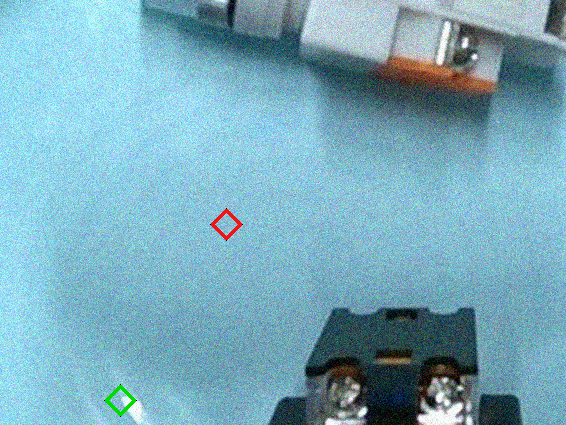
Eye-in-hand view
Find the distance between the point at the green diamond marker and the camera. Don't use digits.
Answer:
eighteen centimetres
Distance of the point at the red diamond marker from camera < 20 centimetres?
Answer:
yes
